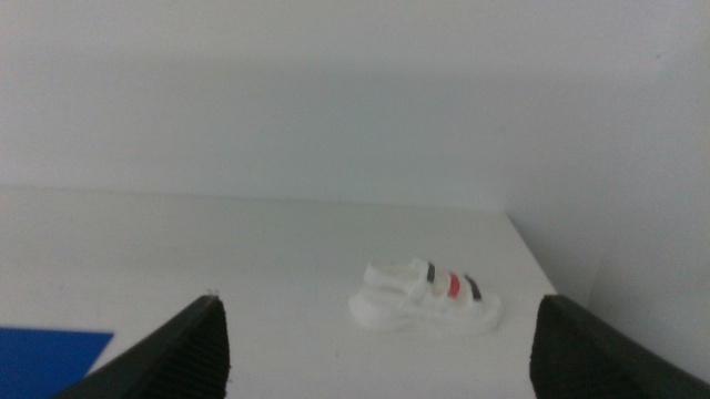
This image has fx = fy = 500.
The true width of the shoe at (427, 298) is 5 cm.
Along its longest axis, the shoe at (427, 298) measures 12 cm.
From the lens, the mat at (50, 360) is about 36 cm away.
